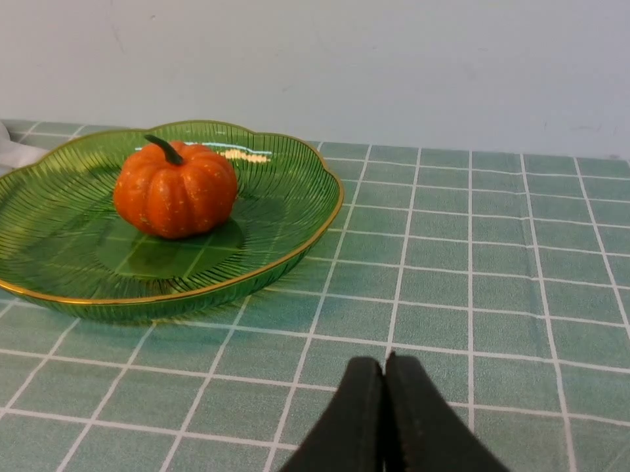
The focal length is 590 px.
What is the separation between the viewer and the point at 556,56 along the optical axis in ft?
1.58

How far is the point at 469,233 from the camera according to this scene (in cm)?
42.5

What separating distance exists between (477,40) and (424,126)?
0.295 ft

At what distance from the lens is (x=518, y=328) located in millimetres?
340

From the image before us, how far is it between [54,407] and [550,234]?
1.096ft

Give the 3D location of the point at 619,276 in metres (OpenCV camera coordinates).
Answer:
(0.199, 0.026, 0.376)

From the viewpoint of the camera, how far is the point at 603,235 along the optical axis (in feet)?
1.37

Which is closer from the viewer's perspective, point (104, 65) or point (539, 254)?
point (539, 254)

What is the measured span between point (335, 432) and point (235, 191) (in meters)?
0.38

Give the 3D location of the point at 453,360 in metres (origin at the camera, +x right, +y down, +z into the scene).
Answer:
(0.077, 0.069, 0.323)

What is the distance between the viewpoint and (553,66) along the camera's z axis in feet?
1.60

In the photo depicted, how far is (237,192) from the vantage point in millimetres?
459

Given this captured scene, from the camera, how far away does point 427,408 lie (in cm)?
9.1

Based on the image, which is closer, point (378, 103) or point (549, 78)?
point (549, 78)

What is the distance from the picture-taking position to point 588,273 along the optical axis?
0.38 meters

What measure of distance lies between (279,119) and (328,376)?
32.4 centimetres

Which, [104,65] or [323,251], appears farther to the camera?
[104,65]

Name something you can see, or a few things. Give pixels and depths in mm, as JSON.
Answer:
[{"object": "plate", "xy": [148, 303], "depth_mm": 344}]
